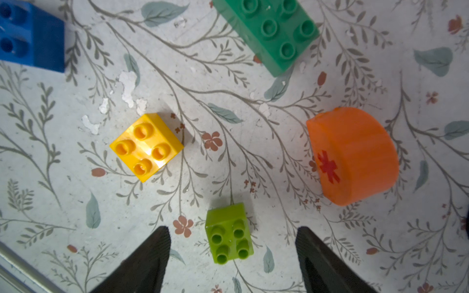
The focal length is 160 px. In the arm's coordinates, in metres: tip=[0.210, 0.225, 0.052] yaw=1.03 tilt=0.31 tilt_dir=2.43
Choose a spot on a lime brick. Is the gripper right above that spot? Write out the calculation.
Lime brick: at (228, 233)
Going straight down, the gripper lands at: (230, 198)
Gap right in the image: about -0.003 m
Gap up in the image: about -0.017 m
Image right, in the arm's axes = (cos(yaw), sin(yaw)) = (cos(1.03), sin(1.03)) = (0.515, 0.857)
Image up, in the arm's axes = (-sin(yaw), cos(yaw)) = (-0.857, 0.515)
Move = gap right * image right + gap up * image up = -0.003 * (0.515, 0.857) + (-0.017) * (-0.857, 0.515) = (0.013, -0.011) m
Goal = tip + move = (0.210, 0.225) + (0.013, -0.011) = (0.223, 0.214) m
Length of the move = sqrt(0.013^2 + (-0.011)^2) = 0.017 m
Lined up (within 0.02 m)? 0.017 < 0.02, so yes
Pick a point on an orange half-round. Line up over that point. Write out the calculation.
Orange half-round: at (355, 154)
Going straight down, the gripper lands at: (230, 198)
Gap right in the image: about 0.073 m
Gap up in the image: about 0.044 m
Image right, in the arm's axes = (cos(yaw), sin(yaw)) = (cos(1.03), sin(1.03)) = (0.515, 0.857)
Image up, in the arm's axes = (-sin(yaw), cos(yaw)) = (-0.857, 0.515)
Move = gap right * image right + gap up * image up = 0.073 * (0.515, 0.857) + 0.044 * (-0.857, 0.515) = (0.000, 0.085) m
Goal = tip + move = (0.210, 0.225) + (0.000, 0.085) = (0.210, 0.310) m
Length of the move = sqrt(0.000^2 + 0.085^2) = 0.085 m
Lined up before moving (within 0.02 m)? 0.085 >= 0.02, so no
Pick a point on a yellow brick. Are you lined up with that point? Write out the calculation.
Yellow brick: at (146, 147)
Going straight down, the gripper lands at: (230, 198)
Gap right in the image: about -0.056 m
Gap up in the image: about 0.045 m
Image right, in the arm's axes = (cos(yaw), sin(yaw)) = (cos(1.03), sin(1.03)) = (0.515, 0.857)
Image up, in the arm's axes = (-sin(yaw), cos(yaw)) = (-0.857, 0.515)
Move = gap right * image right + gap up * image up = -0.056 * (0.515, 0.857) + 0.045 * (-0.857, 0.515) = (-0.067, -0.025) m
Goal = tip + move = (0.210, 0.225) + (-0.067, -0.025) = (0.143, 0.200) m
Length of the move = sqrt((-0.067)^2 + (-0.025)^2) = 0.072 m
Lined up (within 0.02 m)? 0.072 >= 0.02, so no
